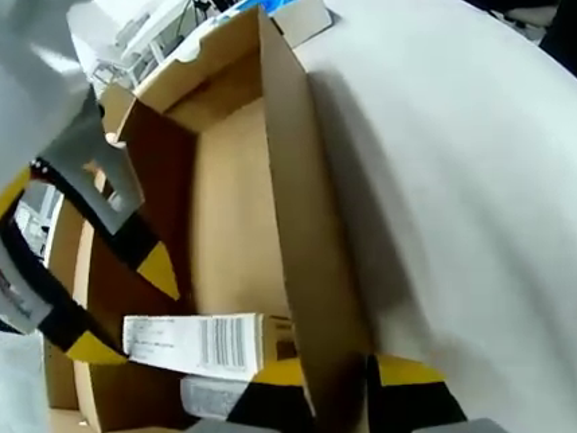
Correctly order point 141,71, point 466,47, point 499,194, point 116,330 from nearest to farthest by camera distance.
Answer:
point 499,194
point 116,330
point 466,47
point 141,71

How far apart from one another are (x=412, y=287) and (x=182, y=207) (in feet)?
0.70

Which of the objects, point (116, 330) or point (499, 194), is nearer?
point (499, 194)

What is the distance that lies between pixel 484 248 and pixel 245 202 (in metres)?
0.17

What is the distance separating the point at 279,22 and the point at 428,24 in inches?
6.23

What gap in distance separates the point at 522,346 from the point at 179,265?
0.836ft

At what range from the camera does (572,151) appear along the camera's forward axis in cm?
11.0

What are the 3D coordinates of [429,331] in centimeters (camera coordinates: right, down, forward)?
(7.2, 6.0, 12.5)

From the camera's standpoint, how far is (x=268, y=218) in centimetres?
20.2

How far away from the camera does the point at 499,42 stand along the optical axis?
165 millimetres

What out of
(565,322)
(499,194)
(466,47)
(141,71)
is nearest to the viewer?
(565,322)

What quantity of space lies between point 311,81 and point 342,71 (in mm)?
31

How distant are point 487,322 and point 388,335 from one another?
2.16 inches

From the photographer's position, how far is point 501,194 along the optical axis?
0.426ft

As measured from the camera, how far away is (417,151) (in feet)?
0.55

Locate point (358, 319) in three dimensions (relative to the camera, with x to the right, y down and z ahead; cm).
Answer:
(3.3, 5.1, 13.0)

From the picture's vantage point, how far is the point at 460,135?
0.16 meters

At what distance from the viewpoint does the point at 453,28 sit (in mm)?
194

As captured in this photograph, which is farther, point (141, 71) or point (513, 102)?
point (141, 71)

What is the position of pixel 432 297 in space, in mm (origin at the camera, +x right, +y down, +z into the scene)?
(75, 43, 131)

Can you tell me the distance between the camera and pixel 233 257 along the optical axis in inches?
8.12

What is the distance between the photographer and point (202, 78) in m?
0.24

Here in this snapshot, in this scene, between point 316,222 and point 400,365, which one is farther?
point 316,222
